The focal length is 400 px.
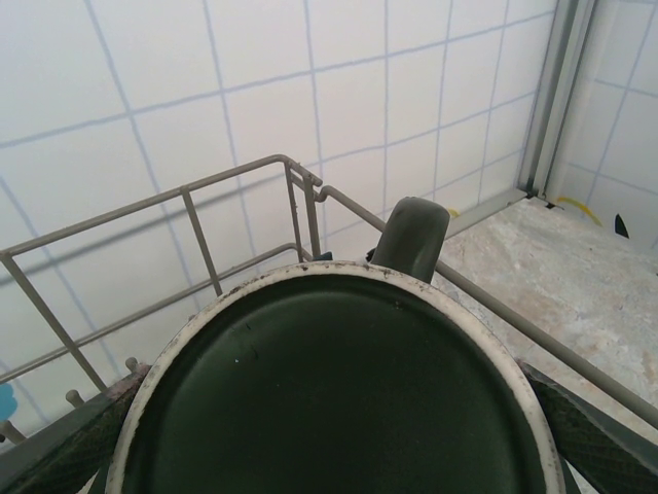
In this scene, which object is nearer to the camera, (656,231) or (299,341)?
(299,341)

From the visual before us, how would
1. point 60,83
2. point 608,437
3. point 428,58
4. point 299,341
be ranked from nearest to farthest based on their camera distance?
point 608,437 < point 299,341 < point 60,83 < point 428,58

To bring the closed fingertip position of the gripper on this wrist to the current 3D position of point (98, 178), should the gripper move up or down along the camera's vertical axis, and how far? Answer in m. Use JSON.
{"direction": "up", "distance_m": 0.078}

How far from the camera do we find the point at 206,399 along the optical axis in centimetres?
8.6

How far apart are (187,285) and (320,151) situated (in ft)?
0.519

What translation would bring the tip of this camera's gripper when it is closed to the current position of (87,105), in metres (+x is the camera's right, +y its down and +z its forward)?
(-0.144, -0.118, 0.141)

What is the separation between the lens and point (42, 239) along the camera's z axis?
0.646 ft

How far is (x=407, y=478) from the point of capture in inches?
3.14

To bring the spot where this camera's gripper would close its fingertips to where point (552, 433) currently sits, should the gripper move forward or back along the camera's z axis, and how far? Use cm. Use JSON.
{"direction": "back", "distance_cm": 2.2}

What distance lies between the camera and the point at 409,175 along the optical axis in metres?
0.417

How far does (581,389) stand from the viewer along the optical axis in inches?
11.14

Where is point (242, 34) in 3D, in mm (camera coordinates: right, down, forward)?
(-57, -142, 265)

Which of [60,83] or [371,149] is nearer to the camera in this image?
[60,83]

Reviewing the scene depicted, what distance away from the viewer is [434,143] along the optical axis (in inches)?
16.31

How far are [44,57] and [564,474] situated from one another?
0.283m

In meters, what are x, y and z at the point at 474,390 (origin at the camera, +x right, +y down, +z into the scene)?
(0.030, 0.029, 0.082)

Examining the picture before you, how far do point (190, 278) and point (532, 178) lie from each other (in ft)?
1.429

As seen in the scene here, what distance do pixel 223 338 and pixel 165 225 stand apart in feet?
0.772

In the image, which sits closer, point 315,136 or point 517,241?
point 315,136

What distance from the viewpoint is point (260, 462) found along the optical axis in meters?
0.083

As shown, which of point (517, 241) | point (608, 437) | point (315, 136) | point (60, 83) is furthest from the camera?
point (517, 241)

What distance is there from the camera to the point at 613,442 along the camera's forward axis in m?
0.060

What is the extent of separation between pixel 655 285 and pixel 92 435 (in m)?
0.436

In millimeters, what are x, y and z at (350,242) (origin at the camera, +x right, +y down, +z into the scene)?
(23, -7, 417)

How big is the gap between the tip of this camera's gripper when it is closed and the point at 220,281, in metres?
0.269

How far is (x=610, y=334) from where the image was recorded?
1.040 feet

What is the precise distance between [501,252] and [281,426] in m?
0.372
